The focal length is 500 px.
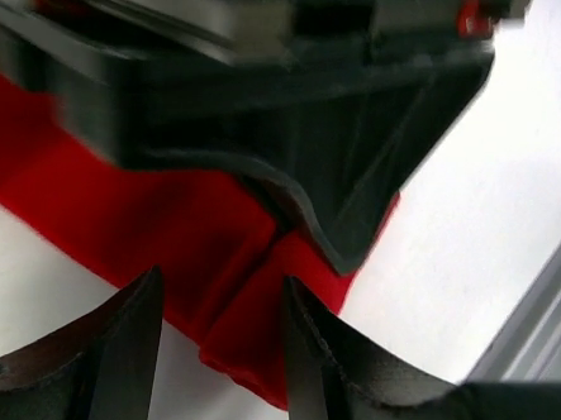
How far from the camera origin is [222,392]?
0.568 ft

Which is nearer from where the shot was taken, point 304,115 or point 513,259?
point 304,115

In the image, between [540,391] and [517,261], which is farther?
[517,261]

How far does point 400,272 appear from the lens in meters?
0.21

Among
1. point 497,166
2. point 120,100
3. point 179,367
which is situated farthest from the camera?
point 497,166

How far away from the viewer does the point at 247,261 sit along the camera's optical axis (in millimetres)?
166

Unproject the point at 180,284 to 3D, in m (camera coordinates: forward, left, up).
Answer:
(0.161, 0.033, -0.024)

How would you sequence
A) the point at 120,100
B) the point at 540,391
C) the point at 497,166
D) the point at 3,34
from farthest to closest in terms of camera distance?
the point at 497,166 > the point at 3,34 > the point at 120,100 > the point at 540,391

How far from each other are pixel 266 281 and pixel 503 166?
0.493 feet

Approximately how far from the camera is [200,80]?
66 mm

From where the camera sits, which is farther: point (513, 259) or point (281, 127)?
point (513, 259)

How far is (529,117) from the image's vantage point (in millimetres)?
262

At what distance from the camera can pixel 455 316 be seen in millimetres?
228

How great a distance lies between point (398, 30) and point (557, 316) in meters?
0.22

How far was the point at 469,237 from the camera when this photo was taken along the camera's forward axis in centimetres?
23.6

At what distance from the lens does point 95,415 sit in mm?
80

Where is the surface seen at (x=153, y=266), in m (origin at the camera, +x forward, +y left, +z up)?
(0.147, 0.038, -0.017)

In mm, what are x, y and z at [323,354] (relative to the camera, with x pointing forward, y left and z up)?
(87, -7, -26)

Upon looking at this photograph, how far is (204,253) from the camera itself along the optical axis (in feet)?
0.54

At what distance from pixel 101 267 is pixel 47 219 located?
0.88 inches

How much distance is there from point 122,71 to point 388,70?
56 millimetres

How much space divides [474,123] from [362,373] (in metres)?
0.19

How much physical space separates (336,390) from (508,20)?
8.7 cm
